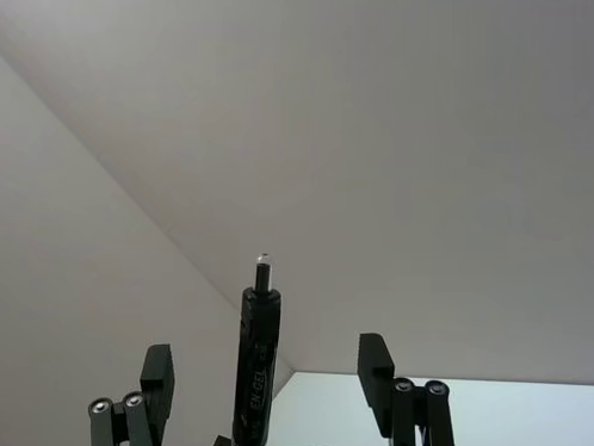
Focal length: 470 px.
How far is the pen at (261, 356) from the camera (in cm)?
15.2
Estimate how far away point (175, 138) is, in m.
0.615
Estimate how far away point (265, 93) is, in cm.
44.3
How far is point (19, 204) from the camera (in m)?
0.751
